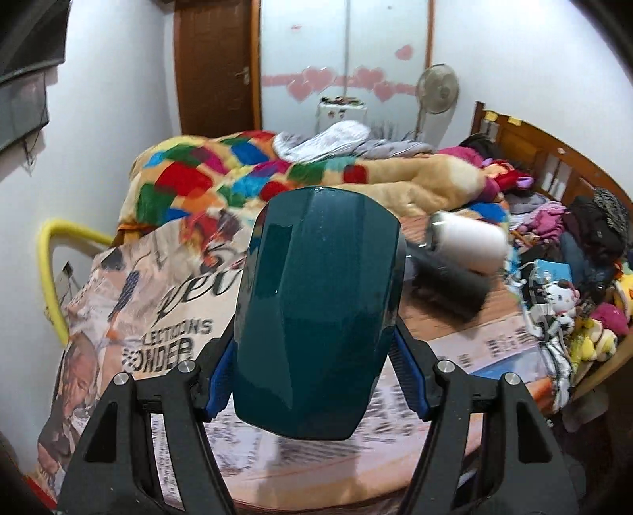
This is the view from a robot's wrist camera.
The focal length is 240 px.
Seen from the camera, the spot at [143, 231] lies at a depth of 23.8 inches.
Seen from the camera, the spot at [475, 199] lies at a depth of 26.9 inches.
Depth-wise, of the spot at [500, 234] and the spot at [119, 174], the nearer is the spot at [500, 234].
Seen from the camera, the spot at [160, 158] lies at a depth of 25.5 inches.
The camera sees the spot at [491, 343] at a depth of 10.7 inches.
The depth of the spot at [405, 364] is 3.3 inches.
